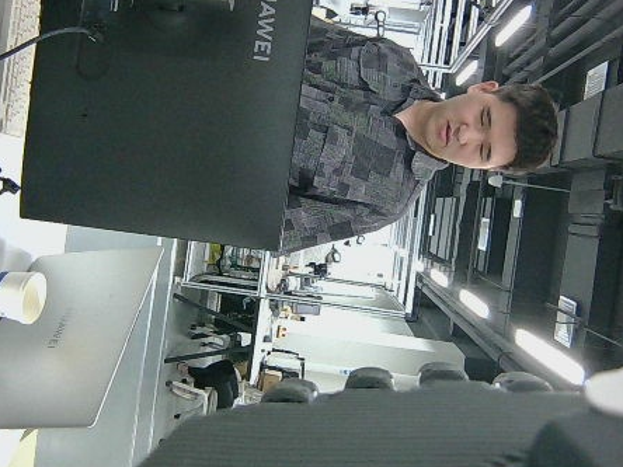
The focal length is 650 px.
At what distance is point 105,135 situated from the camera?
765 millimetres

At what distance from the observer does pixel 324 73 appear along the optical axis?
1.154 metres

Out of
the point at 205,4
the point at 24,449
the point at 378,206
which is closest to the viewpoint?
the point at 205,4

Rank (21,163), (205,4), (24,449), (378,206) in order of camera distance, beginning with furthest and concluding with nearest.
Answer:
(378,206) > (24,449) > (21,163) > (205,4)

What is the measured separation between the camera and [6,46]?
2.558ft

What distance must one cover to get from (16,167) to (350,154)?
21.56 inches

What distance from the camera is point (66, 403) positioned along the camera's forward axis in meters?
0.834

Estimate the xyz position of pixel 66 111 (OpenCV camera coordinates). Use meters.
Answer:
(-0.289, -0.144, 0.767)

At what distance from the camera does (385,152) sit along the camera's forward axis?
3.816 ft

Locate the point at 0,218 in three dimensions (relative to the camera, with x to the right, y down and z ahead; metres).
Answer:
(-0.412, -0.021, 0.862)

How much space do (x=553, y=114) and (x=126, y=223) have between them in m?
0.694

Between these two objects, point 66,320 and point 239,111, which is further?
point 66,320

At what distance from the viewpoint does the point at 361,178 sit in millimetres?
1169

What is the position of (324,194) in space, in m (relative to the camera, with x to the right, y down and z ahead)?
(0.024, -0.072, 1.181)

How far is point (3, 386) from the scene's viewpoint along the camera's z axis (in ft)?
2.806

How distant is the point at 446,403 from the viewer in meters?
0.099

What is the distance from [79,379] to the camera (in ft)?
2.790

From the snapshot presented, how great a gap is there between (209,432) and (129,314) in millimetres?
842

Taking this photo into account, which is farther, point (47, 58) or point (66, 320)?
point (66, 320)

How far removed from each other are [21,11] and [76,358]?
0.448 m

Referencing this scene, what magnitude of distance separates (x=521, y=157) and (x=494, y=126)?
0.226ft

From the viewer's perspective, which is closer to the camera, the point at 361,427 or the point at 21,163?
the point at 361,427
